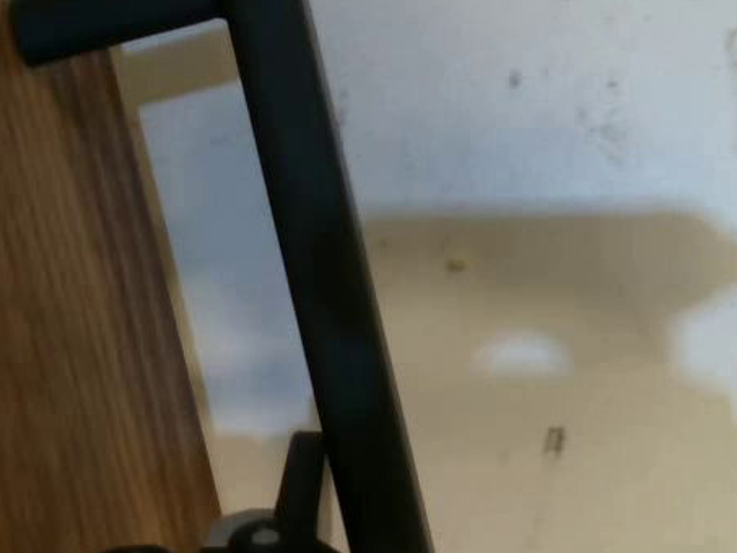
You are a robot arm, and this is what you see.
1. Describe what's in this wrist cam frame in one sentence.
A close-up of a long black bar with a short arm at its top end, in front of a pale, scuffed surface with shadows on it and brown wood grain along the left side.
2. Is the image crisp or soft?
Soft, a bit blurry
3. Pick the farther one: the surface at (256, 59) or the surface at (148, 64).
The surface at (148, 64) is farther.
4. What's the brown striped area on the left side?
It's a wood-grain surface.
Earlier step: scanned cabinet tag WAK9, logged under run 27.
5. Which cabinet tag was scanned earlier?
WAK9
